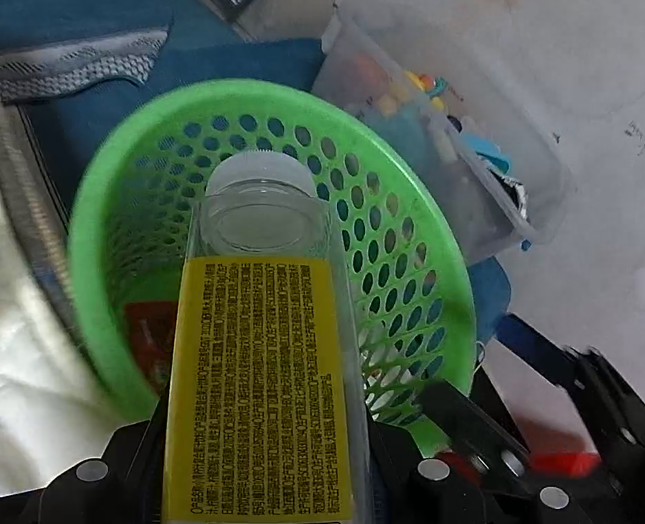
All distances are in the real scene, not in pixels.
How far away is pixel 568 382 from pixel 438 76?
71.4 cm

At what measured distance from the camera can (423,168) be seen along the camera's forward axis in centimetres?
57.4

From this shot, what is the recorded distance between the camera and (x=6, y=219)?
6.46 inches

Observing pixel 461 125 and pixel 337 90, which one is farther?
pixel 461 125

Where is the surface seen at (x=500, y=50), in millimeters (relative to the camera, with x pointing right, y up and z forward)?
(349, 396, 679)

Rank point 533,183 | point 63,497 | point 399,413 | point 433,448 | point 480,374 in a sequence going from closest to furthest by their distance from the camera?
point 63,497 → point 433,448 → point 399,413 → point 533,183 → point 480,374

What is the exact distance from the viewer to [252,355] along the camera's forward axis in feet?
0.28

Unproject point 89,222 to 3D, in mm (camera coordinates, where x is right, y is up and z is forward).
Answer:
(-102, 19, 168)

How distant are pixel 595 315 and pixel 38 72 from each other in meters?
1.15

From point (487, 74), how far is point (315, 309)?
0.80 m

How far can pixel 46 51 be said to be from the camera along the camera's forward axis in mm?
565

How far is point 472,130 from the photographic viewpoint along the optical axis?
75.5 centimetres

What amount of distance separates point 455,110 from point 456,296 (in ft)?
1.88

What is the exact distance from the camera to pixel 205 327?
0.09 m

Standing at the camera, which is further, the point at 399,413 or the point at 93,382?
the point at 399,413

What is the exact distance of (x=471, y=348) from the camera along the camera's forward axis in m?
0.28

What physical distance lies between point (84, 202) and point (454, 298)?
10.02 inches

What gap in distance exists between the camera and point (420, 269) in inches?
13.10

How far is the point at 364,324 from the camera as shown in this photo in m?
0.37

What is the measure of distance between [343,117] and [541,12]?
58.4 centimetres

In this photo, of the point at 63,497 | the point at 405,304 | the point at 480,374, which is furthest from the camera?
the point at 480,374

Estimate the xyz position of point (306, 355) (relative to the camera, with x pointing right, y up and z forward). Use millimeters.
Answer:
(-3, -20, 87)

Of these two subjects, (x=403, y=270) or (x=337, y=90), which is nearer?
(x=403, y=270)
